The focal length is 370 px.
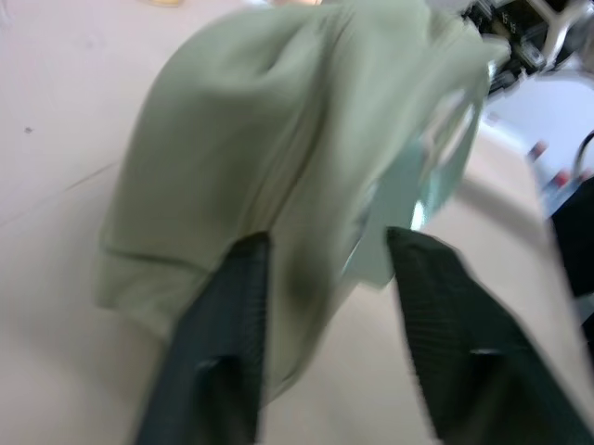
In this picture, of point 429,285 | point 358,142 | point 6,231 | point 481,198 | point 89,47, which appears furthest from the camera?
point 481,198

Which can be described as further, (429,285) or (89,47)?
(89,47)

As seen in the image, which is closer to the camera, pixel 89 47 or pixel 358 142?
pixel 358 142

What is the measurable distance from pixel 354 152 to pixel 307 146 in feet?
0.05

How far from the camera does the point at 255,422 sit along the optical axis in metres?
0.08

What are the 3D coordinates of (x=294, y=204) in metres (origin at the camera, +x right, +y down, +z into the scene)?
(-0.001, -0.006, 0.103)

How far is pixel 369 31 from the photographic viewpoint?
11.0 cm

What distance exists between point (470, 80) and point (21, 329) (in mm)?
212

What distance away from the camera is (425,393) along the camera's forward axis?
0.248 feet

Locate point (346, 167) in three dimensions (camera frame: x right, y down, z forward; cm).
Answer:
(1.2, -1.4, 9.2)

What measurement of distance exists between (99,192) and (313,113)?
0.591 feet

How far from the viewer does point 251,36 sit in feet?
0.36

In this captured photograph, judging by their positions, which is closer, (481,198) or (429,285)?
(429,285)

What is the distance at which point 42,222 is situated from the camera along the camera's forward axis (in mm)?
197

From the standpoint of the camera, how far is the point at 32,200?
20.4 centimetres

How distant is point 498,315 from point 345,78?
70 mm

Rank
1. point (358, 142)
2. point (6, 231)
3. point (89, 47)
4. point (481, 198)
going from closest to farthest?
point (358, 142) → point (6, 231) → point (89, 47) → point (481, 198)

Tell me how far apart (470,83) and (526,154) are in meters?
0.63

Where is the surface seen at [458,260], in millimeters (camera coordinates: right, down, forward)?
(36, 8, 82)

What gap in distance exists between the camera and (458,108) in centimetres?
15.0

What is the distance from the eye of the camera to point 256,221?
0.11m

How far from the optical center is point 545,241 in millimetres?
426

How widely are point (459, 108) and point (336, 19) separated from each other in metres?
0.07
